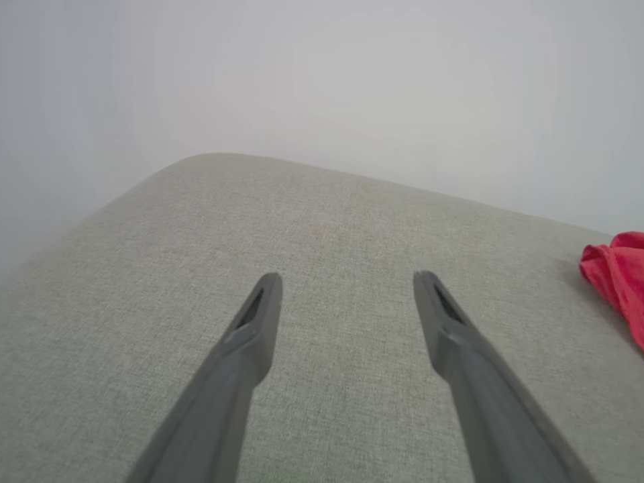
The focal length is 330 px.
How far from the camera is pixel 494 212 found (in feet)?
1.244

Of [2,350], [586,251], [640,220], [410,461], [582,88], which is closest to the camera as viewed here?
[410,461]

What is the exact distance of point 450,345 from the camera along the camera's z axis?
7.6 cm

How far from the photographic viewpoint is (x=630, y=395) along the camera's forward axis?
199 mm

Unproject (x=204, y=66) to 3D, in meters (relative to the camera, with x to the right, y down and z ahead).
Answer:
(-0.193, -0.290, 0.544)

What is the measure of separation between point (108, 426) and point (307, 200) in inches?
10.02

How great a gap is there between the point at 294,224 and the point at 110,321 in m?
0.164

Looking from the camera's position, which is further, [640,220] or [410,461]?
[640,220]

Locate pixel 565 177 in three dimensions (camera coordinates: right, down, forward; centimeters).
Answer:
(44.3, -11.7, 55.4)

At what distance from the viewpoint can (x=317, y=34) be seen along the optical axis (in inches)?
19.27

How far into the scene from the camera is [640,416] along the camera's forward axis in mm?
190

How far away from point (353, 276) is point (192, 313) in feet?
0.400

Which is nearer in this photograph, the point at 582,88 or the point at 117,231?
the point at 117,231

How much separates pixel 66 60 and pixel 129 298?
0.569 m

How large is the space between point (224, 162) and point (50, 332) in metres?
0.275

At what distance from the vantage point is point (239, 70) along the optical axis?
539 mm

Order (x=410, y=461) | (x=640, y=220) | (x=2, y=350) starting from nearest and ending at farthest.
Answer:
(x=410, y=461), (x=2, y=350), (x=640, y=220)

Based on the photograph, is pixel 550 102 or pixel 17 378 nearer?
pixel 17 378

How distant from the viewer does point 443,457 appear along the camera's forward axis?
175mm

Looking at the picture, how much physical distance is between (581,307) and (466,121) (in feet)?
1.230

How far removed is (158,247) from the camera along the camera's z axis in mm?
292

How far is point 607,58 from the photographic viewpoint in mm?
440

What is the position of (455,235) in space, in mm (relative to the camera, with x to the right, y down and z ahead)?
(137, -6, 327)
